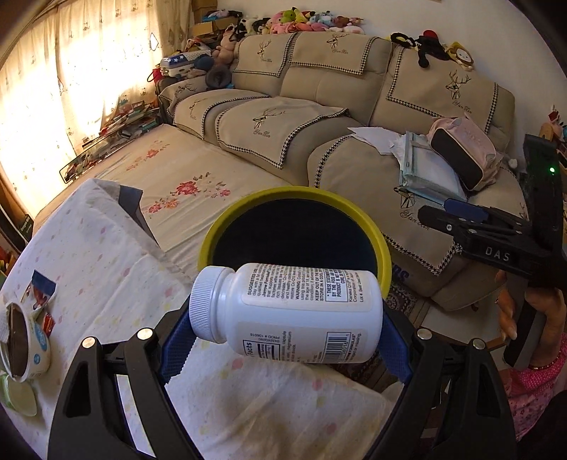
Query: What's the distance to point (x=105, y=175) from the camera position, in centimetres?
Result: I'd say 132.6 cm.
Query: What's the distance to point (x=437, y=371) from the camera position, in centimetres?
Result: I'd say 4.6 cm.
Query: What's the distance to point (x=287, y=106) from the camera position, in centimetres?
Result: I'd say 105.6 cm.
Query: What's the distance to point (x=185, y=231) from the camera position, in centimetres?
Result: I'd say 91.6 cm.
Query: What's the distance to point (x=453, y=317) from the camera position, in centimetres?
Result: I'd say 75.9 cm.
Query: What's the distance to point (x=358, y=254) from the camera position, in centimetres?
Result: I'd say 30.4 cm.
